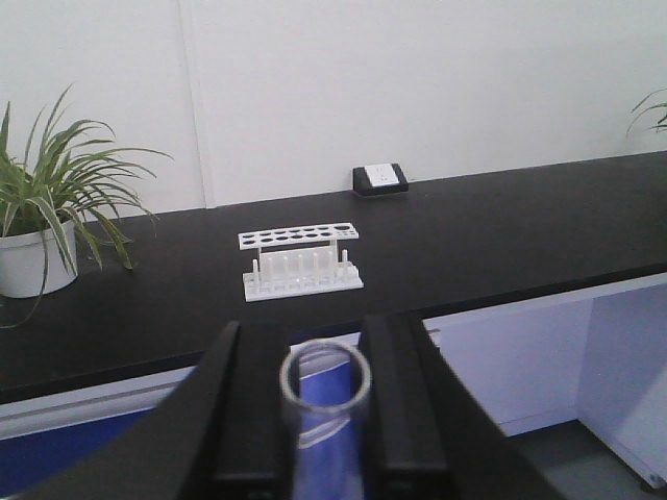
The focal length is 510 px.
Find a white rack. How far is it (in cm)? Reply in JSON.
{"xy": [306, 270], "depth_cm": 96.3}
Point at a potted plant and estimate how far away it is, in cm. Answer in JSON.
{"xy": [66, 181], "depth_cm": 97.5}
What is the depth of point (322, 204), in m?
1.414
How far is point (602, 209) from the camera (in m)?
1.283
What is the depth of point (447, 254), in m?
1.063
